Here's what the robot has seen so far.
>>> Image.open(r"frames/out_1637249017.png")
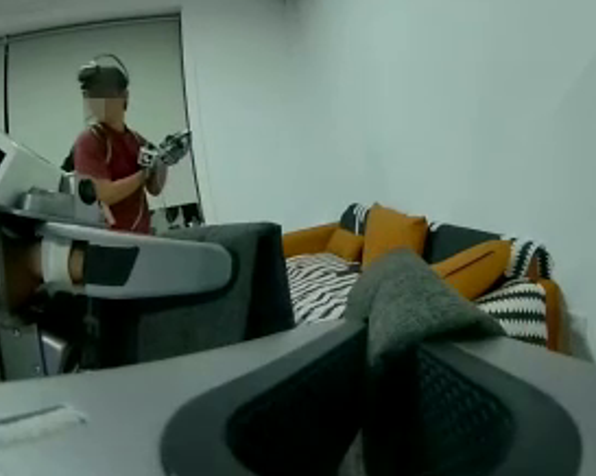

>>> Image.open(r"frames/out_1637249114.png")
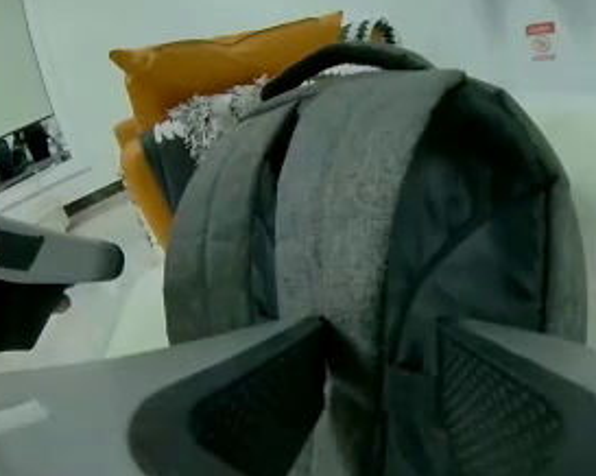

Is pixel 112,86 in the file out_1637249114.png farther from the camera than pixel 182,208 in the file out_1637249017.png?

nope

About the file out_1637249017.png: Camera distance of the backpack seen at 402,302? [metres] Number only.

0.10

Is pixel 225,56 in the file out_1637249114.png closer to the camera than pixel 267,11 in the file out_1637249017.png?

yep

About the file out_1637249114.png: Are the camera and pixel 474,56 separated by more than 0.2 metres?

yep

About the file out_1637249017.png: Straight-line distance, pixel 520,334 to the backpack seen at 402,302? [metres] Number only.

0.90

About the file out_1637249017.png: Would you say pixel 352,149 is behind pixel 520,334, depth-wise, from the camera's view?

yep

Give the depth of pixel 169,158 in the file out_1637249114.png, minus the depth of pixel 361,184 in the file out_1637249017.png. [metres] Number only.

-1.53

